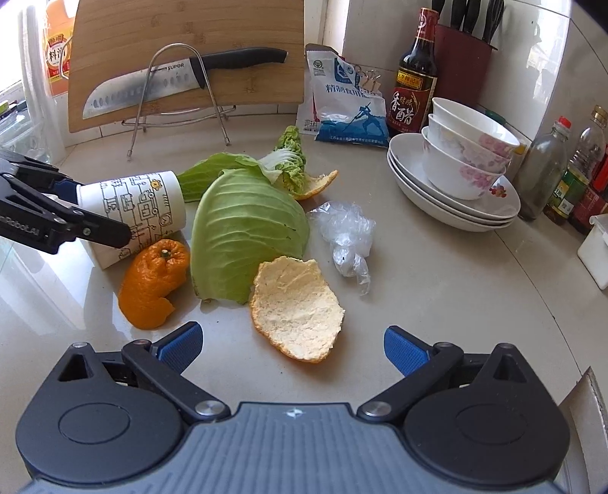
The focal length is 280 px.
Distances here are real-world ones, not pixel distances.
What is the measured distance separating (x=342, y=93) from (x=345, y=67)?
0.048 metres

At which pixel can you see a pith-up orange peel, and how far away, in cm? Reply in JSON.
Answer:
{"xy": [298, 314], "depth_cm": 19.0}

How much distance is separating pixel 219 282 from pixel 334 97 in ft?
1.066

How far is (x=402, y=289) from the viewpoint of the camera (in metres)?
0.220

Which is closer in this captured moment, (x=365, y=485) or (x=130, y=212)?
(x=365, y=485)

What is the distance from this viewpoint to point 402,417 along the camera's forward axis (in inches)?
2.07

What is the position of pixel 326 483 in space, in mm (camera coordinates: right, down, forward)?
(5, 35, 34)

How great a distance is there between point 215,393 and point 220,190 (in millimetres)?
134

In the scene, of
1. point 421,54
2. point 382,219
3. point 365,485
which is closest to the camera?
point 365,485

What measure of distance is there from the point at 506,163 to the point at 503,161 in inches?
0.43

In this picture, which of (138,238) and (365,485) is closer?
(365,485)

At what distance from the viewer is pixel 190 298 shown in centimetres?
19.8

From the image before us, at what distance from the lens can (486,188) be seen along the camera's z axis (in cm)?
24.9

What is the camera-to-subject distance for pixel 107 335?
16.9cm

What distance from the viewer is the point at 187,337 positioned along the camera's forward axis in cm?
10.8

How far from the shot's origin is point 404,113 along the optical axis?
388 mm

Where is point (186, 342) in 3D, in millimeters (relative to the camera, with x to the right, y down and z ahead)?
(-45, 33, 108)

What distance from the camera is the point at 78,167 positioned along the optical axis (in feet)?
1.049
